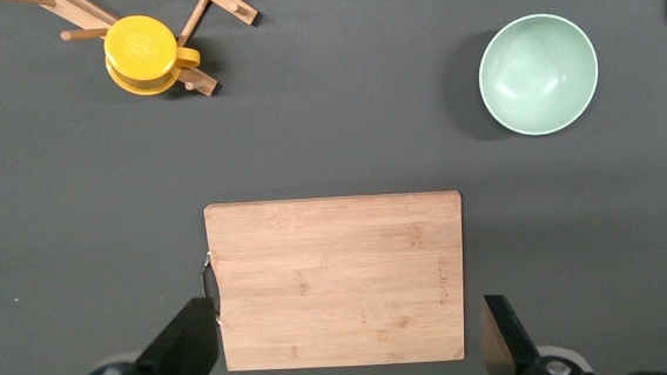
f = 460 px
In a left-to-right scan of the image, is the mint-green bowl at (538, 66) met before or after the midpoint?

after

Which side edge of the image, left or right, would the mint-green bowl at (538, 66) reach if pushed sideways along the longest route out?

left

